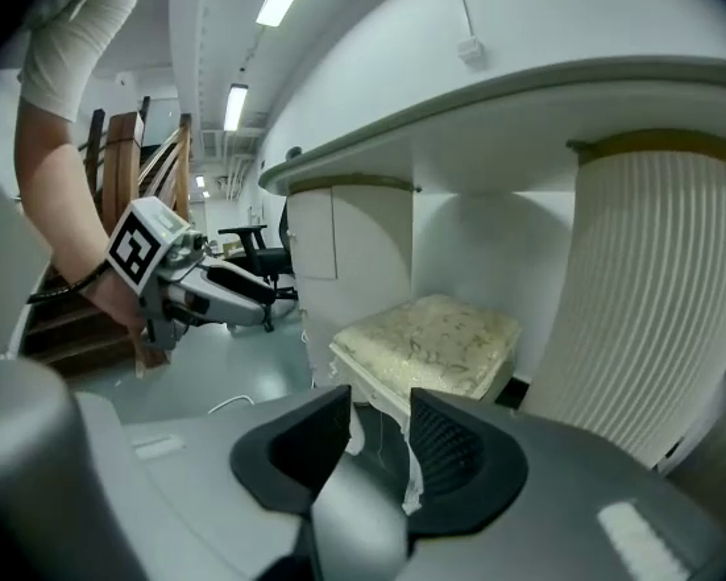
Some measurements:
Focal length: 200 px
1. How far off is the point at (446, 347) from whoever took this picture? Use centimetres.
Somewhere near 30.1 cm.
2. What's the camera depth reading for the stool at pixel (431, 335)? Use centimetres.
Estimated at 33.5 cm.
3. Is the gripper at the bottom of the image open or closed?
It is partly open.
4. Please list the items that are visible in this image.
Visible items include a curved white desk, a patterned cushioned seat, a black office chair, brown wooden pieces, ceiling lights, a person's arm, and two gripper devices.
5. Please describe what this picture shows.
A wide-angle view from a gripper shows a cushioned, patterned seat beneath a curved white desk, with a person's arm holding another gripper device at the left.
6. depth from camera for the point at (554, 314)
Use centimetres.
Estimated at 45.8 cm.
